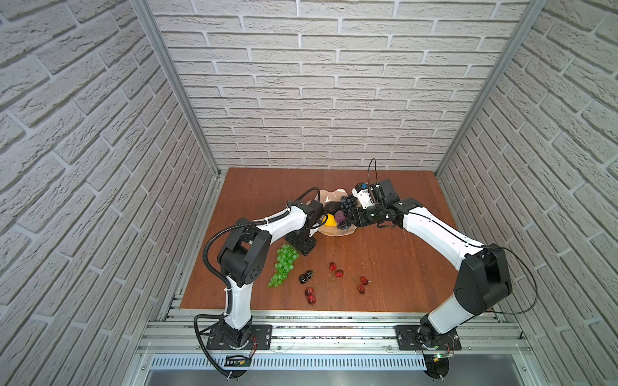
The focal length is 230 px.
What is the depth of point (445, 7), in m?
0.736
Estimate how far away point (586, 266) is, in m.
0.583
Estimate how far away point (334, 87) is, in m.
0.935
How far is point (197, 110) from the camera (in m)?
1.012
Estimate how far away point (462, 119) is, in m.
1.051
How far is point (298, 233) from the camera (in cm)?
78.2
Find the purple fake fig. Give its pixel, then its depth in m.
(340, 216), 1.001 m
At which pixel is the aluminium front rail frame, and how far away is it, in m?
(300, 341), 0.748 m
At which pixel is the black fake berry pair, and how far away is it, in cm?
(303, 278), 86.0 cm
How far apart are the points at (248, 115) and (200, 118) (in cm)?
21.5
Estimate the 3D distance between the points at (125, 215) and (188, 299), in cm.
36.6
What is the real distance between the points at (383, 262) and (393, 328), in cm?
23.3
